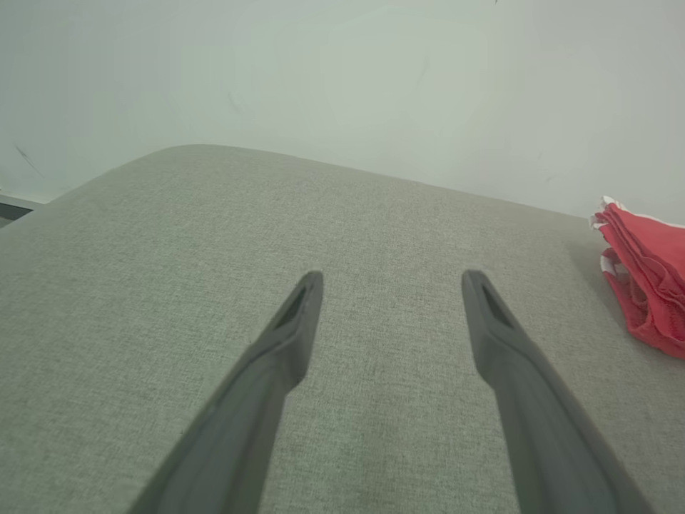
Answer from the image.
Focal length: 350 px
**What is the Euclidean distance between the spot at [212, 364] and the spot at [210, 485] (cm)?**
~16.1 cm

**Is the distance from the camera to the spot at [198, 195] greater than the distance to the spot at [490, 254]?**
Yes

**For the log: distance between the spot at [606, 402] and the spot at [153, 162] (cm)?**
~50.8 cm

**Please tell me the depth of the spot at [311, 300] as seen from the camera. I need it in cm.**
~9.9 cm

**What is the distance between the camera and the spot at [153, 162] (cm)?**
~44.3 cm

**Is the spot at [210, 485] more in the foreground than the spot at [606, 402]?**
Yes

